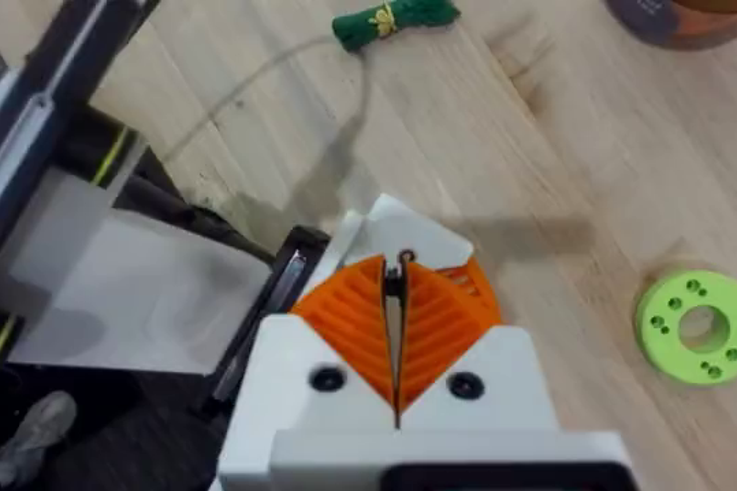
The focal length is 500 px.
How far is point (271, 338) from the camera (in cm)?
14.8
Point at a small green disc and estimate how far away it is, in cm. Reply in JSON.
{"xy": [706, 363], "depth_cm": 39.2}
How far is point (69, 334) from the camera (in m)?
0.17
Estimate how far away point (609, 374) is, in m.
0.41
